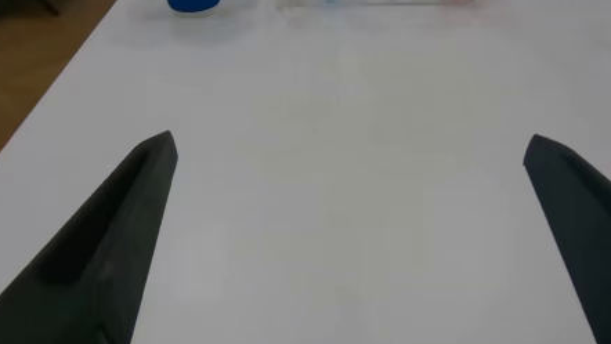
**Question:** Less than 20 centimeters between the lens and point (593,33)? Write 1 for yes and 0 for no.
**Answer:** 0

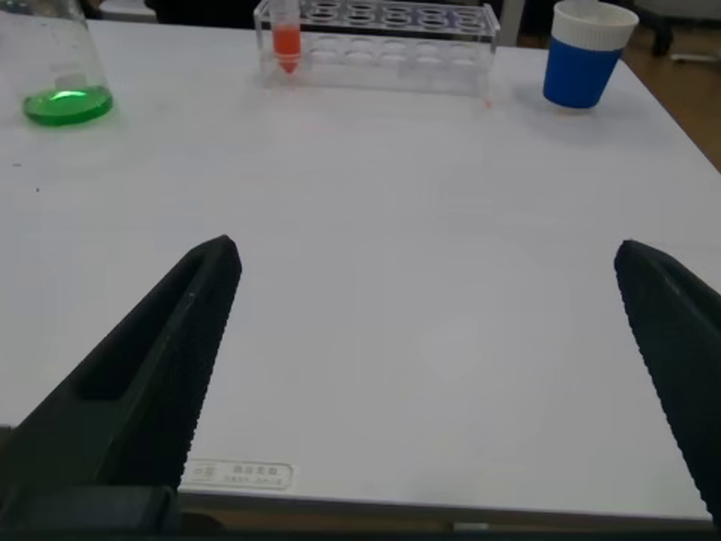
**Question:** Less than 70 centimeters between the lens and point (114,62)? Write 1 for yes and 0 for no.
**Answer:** 1

